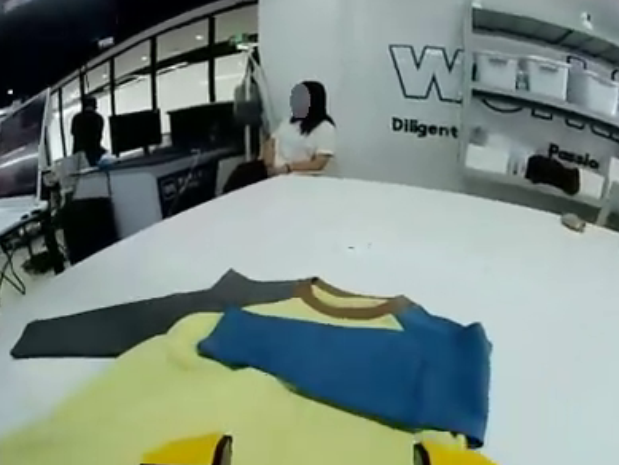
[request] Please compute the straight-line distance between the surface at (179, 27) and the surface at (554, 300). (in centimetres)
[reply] Estimated: 465.6 centimetres.
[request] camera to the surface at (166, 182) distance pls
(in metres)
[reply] It's roughly 2.154 metres from the lens.
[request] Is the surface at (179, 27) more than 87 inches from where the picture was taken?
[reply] Yes
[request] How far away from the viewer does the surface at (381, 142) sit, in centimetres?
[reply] 264.8 centimetres, roughly.
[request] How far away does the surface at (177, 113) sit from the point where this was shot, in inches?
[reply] It's roughly 140.3 inches from the lens.
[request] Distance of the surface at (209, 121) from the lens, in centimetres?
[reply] 339.3 centimetres.
